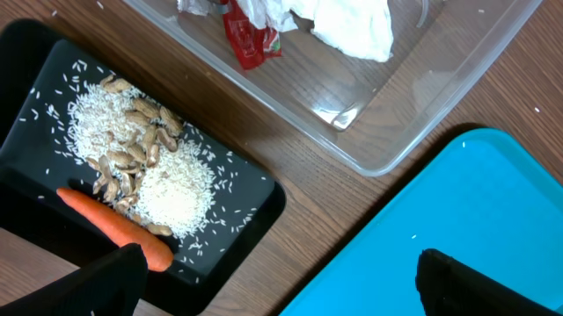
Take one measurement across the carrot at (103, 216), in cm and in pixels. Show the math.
Physical span ≈ 13.2 cm
Edges: (65, 188), (169, 265)
Span in the image = √((169 - 65)² + (265 - 188)²) = 129 px
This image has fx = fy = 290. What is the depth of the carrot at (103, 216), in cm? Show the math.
Depth = focal length × physical span / span in the image = 290 × 13.2 / 129 = 29.7 cm
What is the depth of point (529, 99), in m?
0.294
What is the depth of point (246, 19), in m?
0.230
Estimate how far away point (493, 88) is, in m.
0.289
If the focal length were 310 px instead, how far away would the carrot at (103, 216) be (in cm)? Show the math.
Depth = focal length × physical span / span in the image = 310 × 13.2 / 129 = 31.7 cm
